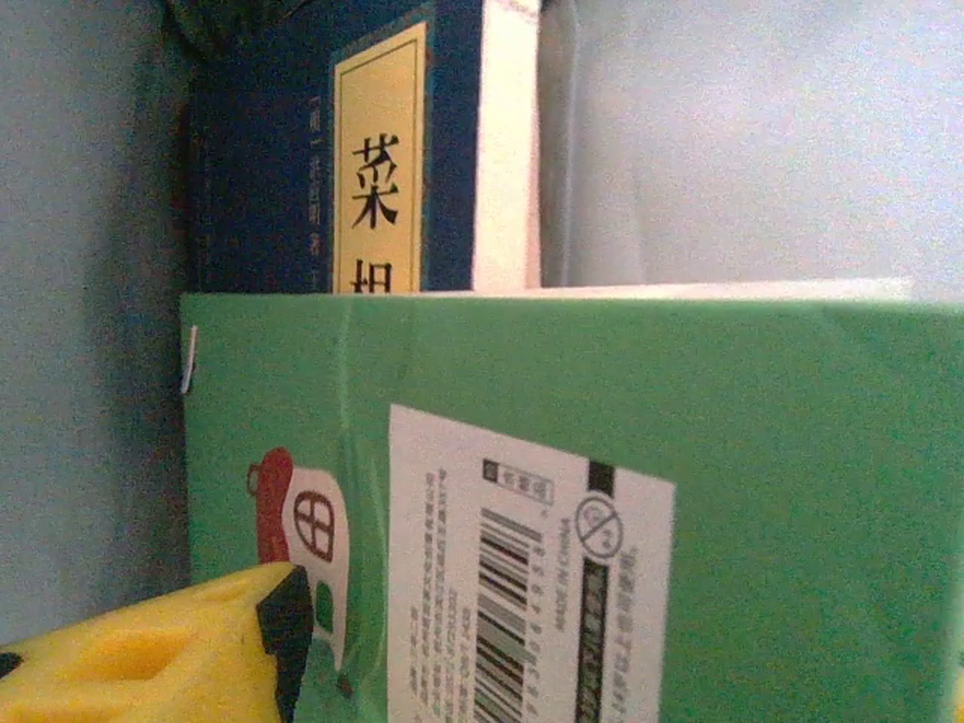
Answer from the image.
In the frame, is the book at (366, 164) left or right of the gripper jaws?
left
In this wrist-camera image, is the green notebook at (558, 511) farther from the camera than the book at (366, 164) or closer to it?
closer
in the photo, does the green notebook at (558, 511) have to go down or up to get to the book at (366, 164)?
up
